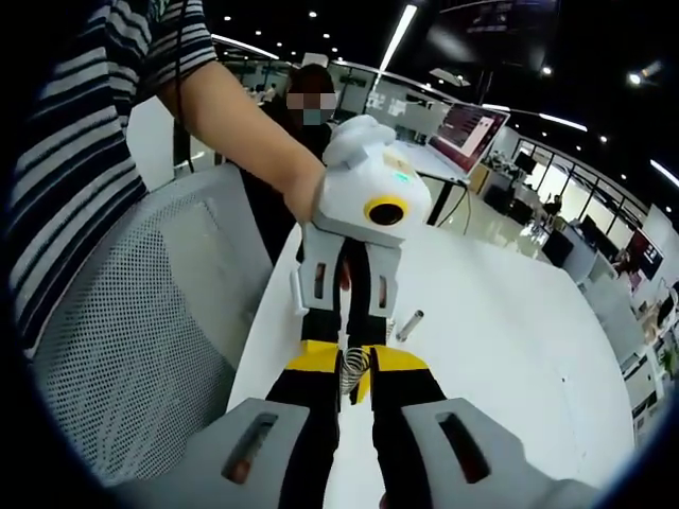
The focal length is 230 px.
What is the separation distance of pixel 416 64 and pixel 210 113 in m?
6.064

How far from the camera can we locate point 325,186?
14.5 cm

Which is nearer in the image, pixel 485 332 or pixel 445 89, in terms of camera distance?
pixel 485 332

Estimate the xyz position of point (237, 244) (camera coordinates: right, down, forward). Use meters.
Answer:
(-0.144, -0.010, 0.267)

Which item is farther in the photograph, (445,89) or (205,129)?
(445,89)

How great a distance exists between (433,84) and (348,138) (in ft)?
19.987

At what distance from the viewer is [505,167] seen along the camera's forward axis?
3999mm

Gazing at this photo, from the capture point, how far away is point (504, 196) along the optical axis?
4008mm

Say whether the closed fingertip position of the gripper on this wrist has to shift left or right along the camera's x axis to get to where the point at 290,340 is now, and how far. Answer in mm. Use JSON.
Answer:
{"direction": "left", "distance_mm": 74}

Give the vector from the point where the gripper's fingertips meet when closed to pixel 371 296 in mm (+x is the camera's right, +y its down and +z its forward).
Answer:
(13, -28, 41)

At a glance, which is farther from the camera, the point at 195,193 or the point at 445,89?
the point at 445,89

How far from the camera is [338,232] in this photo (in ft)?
0.540

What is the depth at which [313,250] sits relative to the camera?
159mm

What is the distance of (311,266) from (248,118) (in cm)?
17.0

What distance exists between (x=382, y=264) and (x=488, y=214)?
180.31 inches

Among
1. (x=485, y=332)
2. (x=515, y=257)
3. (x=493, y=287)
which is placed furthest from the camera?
(x=515, y=257)

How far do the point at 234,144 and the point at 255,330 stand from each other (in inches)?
8.42

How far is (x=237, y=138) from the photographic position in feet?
0.618

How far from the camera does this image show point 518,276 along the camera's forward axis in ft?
1.740

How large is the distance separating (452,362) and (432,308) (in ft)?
0.342

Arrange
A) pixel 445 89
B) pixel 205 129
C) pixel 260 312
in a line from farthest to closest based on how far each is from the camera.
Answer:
pixel 445 89
pixel 260 312
pixel 205 129

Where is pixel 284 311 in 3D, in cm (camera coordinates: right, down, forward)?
(-8.4, 7.8, 28.2)

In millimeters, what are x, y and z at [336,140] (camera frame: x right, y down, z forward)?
(-8, -72, 133)

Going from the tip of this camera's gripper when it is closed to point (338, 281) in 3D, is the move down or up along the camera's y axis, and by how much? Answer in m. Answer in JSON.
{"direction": "up", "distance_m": 0.040}

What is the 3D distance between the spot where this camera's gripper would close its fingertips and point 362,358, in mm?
5

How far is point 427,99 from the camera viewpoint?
433.6 centimetres

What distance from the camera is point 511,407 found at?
0.209 meters
